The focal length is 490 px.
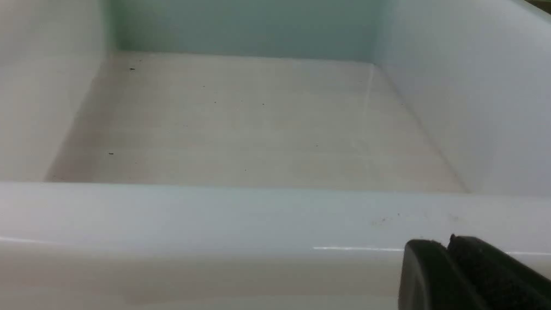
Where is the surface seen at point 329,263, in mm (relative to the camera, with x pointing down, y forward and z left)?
(31, 143, -16)

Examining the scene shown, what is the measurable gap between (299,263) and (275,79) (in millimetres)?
418

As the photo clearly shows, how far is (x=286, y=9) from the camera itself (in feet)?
1.883

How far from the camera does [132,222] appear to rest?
0.471 feet

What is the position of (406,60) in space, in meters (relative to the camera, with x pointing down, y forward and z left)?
(-0.100, 0.523, -0.138)

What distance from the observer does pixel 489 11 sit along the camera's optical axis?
1.271 ft

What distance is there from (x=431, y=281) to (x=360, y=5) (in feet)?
1.724

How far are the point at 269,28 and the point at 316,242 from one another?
474 mm

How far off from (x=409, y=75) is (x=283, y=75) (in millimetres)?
137

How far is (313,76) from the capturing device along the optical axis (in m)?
0.562

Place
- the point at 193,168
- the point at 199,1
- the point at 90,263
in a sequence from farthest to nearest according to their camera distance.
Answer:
the point at 199,1
the point at 193,168
the point at 90,263

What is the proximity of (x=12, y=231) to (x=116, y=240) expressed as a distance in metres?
0.029

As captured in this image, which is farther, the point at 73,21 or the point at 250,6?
the point at 250,6

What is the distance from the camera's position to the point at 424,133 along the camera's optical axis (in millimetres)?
471

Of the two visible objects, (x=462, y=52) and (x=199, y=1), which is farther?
(x=199, y=1)

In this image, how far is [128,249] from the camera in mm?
139

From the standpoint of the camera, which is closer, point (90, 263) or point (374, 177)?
point (90, 263)

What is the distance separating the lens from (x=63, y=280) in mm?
143

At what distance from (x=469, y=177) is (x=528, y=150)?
2.72 inches

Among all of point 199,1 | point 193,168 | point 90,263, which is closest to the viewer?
point 90,263

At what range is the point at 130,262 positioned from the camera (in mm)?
140

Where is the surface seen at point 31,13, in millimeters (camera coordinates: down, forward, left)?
(-99, 342, 171)

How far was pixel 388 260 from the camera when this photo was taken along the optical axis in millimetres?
144
